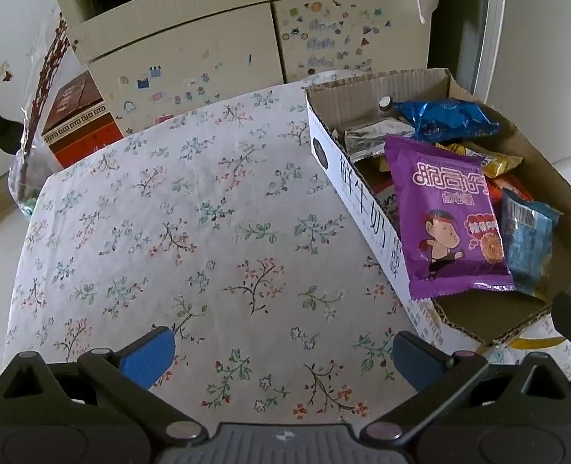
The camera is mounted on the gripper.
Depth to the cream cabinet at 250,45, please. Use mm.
430 mm
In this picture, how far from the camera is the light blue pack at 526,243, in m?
0.228 m
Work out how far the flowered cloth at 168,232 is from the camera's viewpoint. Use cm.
34.5 cm
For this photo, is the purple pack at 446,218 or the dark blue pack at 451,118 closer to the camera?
the purple pack
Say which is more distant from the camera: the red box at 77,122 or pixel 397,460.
the red box at 77,122
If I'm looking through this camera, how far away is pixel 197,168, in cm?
40.0 cm
